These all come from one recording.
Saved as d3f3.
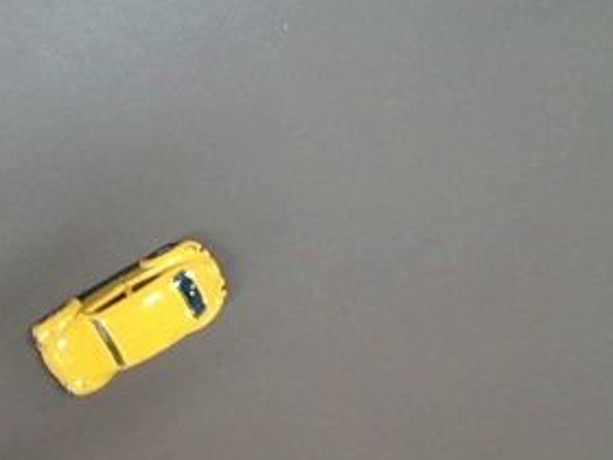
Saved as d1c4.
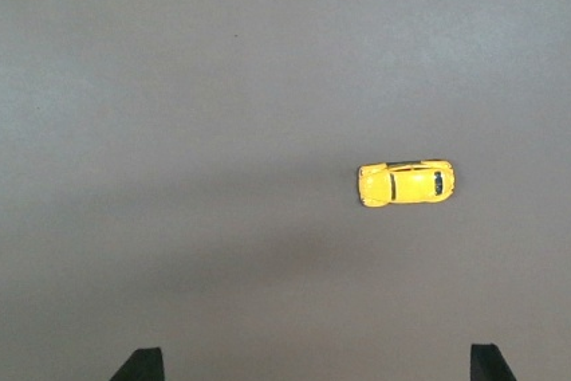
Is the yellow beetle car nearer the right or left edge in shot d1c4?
right
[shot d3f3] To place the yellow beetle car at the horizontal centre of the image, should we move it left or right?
right
